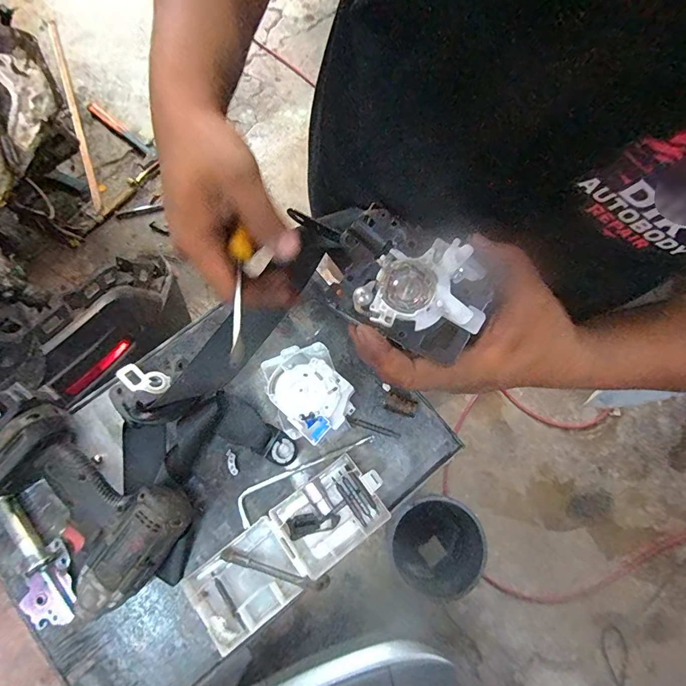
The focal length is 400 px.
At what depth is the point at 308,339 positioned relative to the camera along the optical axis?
501 millimetres

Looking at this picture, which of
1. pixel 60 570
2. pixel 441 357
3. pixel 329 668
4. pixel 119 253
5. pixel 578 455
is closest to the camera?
pixel 441 357

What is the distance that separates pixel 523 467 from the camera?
1.325 metres

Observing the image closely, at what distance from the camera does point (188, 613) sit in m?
0.431

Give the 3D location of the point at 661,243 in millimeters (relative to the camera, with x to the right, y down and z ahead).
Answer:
(174, -54, 217)

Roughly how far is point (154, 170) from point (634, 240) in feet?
5.520

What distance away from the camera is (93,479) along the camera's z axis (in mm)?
415

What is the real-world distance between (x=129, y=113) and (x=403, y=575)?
1948 millimetres

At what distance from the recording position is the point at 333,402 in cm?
42.7

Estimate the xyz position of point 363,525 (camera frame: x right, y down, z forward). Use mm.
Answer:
(23, 202, 440)

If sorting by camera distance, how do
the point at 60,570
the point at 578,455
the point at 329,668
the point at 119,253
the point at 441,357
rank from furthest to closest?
the point at 119,253 > the point at 578,455 > the point at 329,668 > the point at 60,570 > the point at 441,357

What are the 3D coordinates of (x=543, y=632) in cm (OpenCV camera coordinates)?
(63.4, 91.5, 126.2)

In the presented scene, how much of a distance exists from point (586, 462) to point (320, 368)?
4.165 feet

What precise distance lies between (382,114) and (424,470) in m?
0.390

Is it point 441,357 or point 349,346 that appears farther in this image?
point 349,346

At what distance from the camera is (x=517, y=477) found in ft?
4.372

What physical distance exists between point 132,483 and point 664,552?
1603mm

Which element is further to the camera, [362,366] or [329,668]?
[329,668]

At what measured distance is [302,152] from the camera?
1.584 m

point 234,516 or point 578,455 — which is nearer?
point 234,516

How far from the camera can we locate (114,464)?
45.8cm

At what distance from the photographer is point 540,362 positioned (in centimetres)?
27.4

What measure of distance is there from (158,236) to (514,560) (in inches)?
63.99
